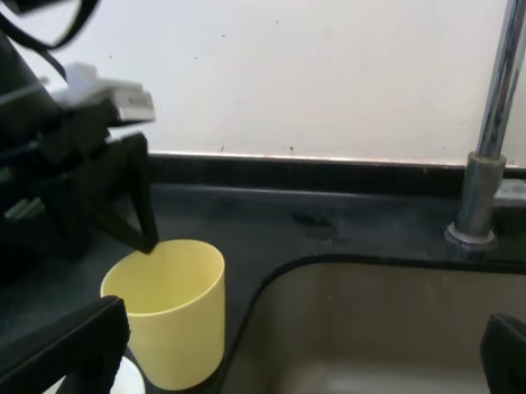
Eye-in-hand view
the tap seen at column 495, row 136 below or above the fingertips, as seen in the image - Above.
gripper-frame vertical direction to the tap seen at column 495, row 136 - Down.
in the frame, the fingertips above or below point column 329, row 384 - Above.
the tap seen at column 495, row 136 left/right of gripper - Right.
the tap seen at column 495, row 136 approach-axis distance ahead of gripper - 28.0 centimeters.
